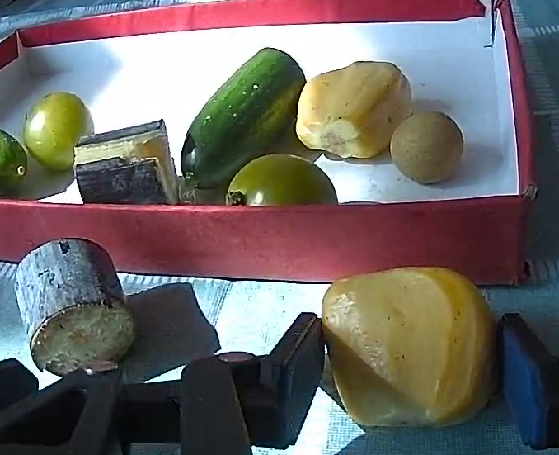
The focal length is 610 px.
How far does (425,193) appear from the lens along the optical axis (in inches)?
8.84

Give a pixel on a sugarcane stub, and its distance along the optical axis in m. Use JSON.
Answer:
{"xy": [72, 316], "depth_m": 0.165}

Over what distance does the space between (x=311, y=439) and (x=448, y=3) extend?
25.2cm

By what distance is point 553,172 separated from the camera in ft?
0.739

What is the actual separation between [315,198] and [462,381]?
8.5 cm

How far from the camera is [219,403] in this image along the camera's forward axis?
0.085 meters

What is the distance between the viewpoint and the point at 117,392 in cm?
8.9

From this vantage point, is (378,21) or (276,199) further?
(378,21)

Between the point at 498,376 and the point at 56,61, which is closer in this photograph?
the point at 498,376

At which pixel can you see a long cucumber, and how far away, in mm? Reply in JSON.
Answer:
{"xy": [241, 118], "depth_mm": 242}

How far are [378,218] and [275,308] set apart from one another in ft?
0.153

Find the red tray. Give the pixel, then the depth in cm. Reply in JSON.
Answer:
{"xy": [217, 238], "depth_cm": 19.2}

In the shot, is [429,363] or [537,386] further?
[429,363]

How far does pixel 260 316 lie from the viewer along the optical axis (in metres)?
0.194

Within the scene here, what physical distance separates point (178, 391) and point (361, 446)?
0.070m

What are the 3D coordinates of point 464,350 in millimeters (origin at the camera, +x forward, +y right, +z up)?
(124, 38, -26)

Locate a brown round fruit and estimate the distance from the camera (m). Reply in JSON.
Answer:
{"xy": [427, 147], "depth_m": 0.217}

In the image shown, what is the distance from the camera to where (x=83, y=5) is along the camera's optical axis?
0.541m

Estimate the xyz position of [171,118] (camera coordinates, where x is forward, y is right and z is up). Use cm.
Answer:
(30.3, -5.5, 5.3)

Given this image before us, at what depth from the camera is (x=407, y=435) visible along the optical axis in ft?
0.482

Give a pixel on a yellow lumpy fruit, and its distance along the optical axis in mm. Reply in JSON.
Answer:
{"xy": [353, 110], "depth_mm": 238}

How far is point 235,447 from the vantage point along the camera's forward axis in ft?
0.242
